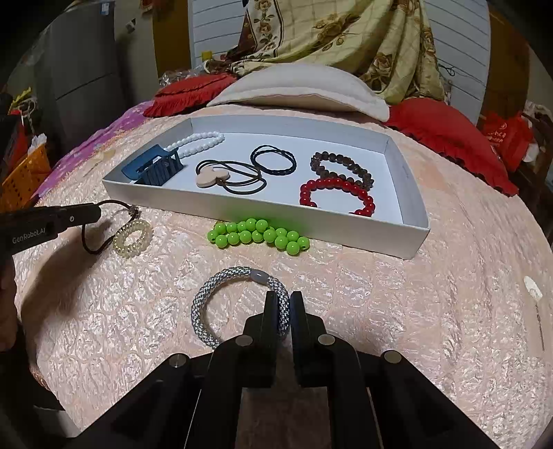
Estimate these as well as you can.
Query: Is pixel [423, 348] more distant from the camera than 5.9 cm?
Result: Yes
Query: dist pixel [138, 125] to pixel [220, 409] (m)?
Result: About 0.698 m
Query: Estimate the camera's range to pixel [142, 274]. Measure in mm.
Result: About 137 mm
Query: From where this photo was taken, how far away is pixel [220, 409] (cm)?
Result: About 4.4 cm
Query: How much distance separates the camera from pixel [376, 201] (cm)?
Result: About 19.2 cm
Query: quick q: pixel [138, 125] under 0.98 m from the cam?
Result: Yes
